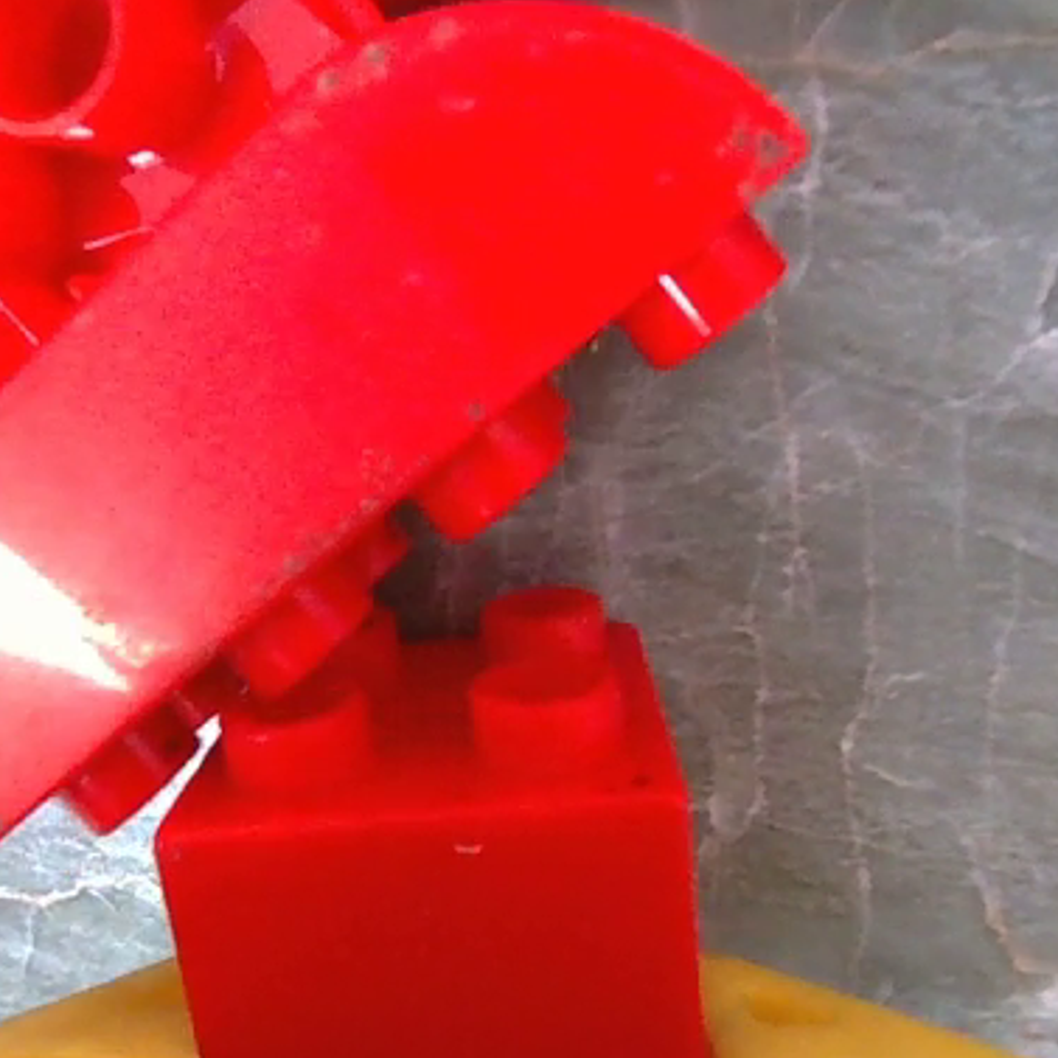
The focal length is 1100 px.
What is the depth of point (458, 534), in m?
0.06
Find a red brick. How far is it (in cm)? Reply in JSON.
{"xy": [433, 1022], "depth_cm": 6.8}
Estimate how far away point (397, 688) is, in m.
0.08
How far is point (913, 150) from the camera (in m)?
0.08
